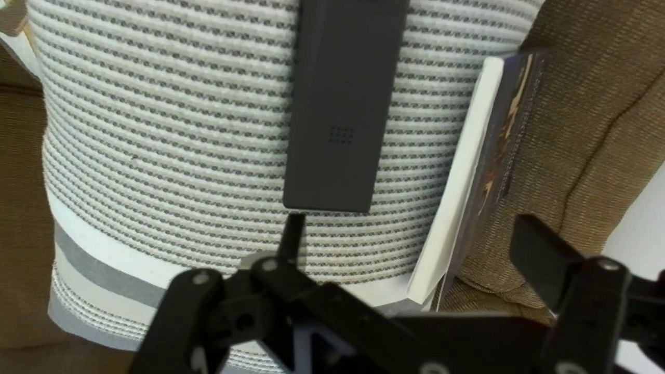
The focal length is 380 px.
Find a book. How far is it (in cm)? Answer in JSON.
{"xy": [460, 205], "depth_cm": 21.7}
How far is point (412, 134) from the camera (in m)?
0.202
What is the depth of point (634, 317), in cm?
11.3
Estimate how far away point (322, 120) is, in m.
0.171
